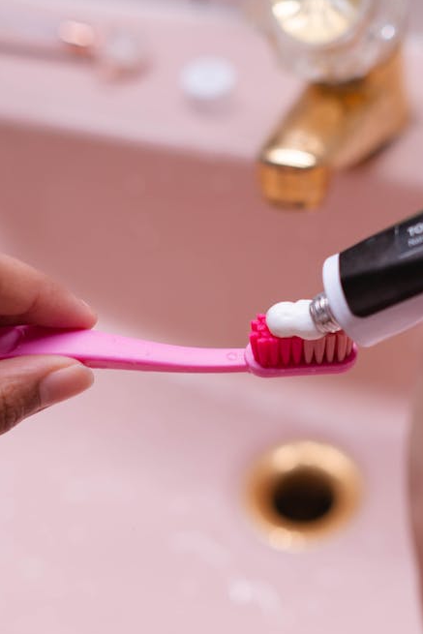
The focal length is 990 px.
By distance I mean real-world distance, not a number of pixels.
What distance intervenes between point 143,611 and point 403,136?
1.00ft

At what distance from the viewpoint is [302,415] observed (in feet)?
2.11

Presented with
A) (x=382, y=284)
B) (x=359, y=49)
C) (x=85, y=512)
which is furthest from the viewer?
(x=85, y=512)

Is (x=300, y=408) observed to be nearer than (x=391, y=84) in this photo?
No

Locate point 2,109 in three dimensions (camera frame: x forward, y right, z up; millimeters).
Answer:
(624, -128, 127)

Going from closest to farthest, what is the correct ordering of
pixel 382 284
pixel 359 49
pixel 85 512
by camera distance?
1. pixel 382 284
2. pixel 359 49
3. pixel 85 512

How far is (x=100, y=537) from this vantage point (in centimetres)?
58

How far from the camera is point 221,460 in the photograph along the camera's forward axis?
0.63m

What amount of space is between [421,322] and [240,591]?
30cm

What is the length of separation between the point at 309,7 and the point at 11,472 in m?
0.31

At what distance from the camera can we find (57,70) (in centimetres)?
65

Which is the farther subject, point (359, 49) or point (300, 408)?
point (300, 408)

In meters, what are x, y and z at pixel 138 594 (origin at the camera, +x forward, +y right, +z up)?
(0.55, -0.04, -0.15)

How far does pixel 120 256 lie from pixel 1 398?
0.26 meters

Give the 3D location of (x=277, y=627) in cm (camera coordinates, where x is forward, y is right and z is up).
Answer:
(55, 4, -17)

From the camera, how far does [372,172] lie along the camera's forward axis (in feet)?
1.80

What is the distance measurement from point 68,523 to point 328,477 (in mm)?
164

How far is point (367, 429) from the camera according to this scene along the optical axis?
0.63 metres

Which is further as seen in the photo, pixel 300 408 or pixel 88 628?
pixel 300 408

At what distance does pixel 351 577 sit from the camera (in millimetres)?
573

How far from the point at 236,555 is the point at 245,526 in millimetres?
20

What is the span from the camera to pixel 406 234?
0.31 meters

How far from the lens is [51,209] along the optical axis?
63 cm
